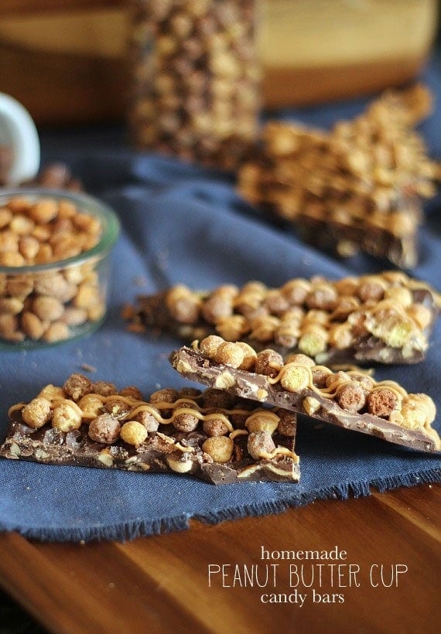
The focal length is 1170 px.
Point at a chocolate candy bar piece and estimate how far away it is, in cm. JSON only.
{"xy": [312, 391], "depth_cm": 44.1}
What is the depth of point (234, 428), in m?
0.453
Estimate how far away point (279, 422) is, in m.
0.450
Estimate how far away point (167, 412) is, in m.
0.459
